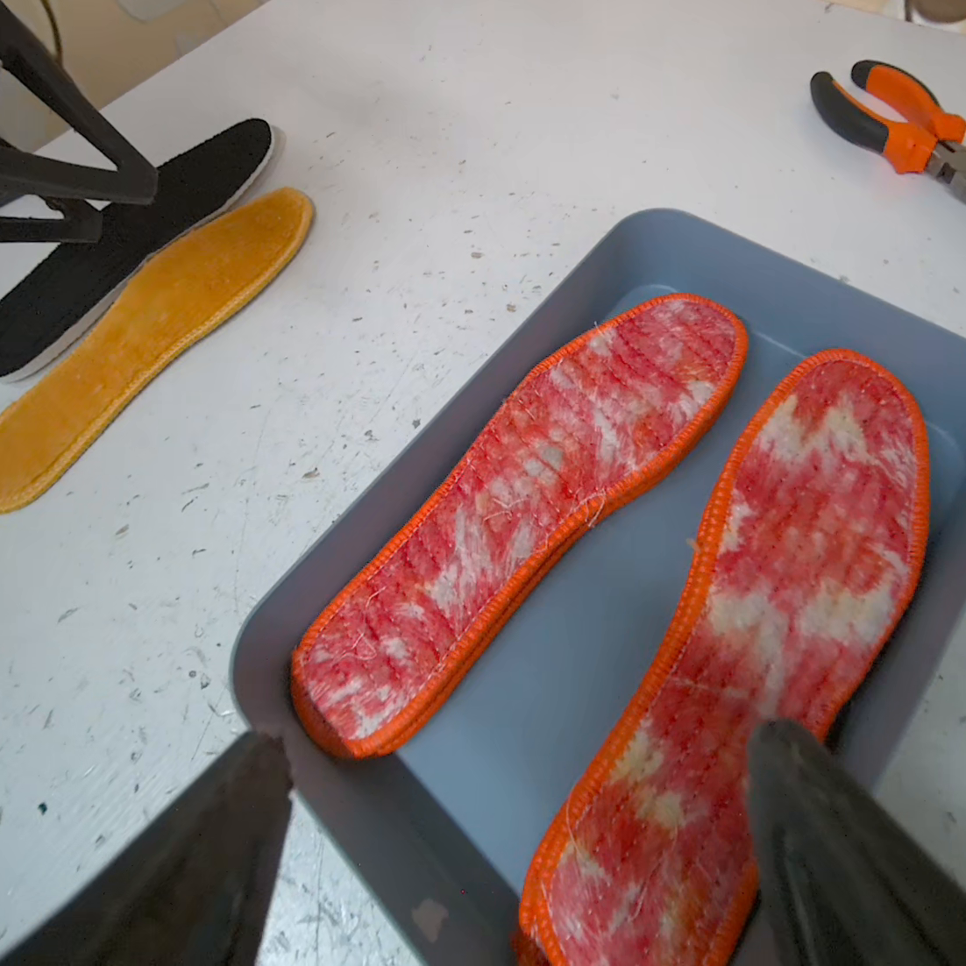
### After swapping the red-speckled insole at 620,401 with the black insole at 76,277, is the red-speckled insole at 620,401 on the left or right side of the black insole at 76,277, as seen by the camera?
left

### True or false: from the camera, it is false that the red-speckled insole at 620,401 is right of the black insole at 76,277?
false

### If each half of the frame held a separate inventory, which half's inventory, left or right, would be missing the orange-yellow insole at 216,266?
right

### Because of the orange-yellow insole at 216,266, which side of the frame is the risky lane, left or right?
left

